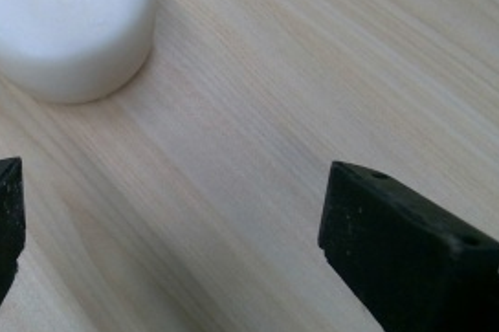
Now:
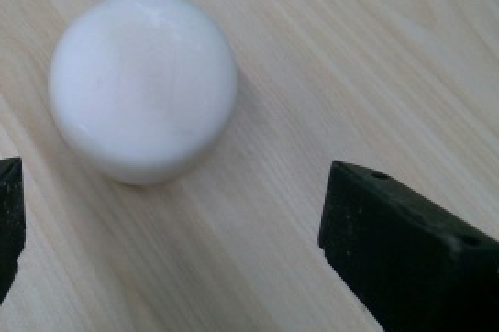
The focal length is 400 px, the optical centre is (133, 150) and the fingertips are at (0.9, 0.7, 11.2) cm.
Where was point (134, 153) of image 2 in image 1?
[51, 48]
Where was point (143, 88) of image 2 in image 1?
out of view
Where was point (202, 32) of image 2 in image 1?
out of view
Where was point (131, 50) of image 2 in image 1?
out of view
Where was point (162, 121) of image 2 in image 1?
[76, 18]
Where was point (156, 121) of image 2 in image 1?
[70, 18]
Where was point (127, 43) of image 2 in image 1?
out of view
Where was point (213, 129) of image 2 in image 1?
[129, 17]
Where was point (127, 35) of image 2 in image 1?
out of view
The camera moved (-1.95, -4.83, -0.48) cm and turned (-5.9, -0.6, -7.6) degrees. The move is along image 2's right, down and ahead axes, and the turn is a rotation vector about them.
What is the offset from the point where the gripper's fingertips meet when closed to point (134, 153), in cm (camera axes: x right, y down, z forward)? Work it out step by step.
Match in image 1: (51, 48)
Lens distortion: small
Without the rotation = (51, 48) rotated by (5.9, 0.6, 7.6) degrees = (70, -7)
Parallax in y = -7 - 153 = -160 px
Pixels from centre = -7 - 150 = -157 px
Depth = (focal length * move down - pixels from centre * move ahead) / parallax = (400 * (-4.83) - (-157) * (-0.48)) / (-160) = (-1932 - 75.36) / (-160) = -2007.36 / (-160) = 12.5 cm
Right of the camera = (x - centre x) * depth / focal length = (134 - 133) * 12.5 / 400 = 0.0 cm
Down from the camera = (y - centre y) * depth / focal length = (153 - 150) * 12.5 / 400 = 0.1 cm
From the fingertips = (right, down, depth) - fingertips = (0.0, 0.1, 12.5) - (0.9, 0.7, 11.2) = (-0.9, -0.6, 1.3) cm
Is that point where the fingertips would close? maybe
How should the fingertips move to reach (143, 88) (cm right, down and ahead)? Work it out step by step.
Match in image 1: out of view, so can't triangulate
Depth: about 12.9 cm
Right of the camera = (x - centre x) * depth / focal length = (143 - 133) * 12.9 / 400 = 0.3 cm
Down from the camera = (y - centre y) * depth / focal length = (88 - 150) * 12.9 / 400 = -2.0 cm
From the fingertips = (right, down, depth) - fingertips = (0.3, -2.0, 12.9) - (0.9, 0.7, 11.2) = (-0.6, -2.7, 1.7) cm
Is that point where the fingertips would close? no
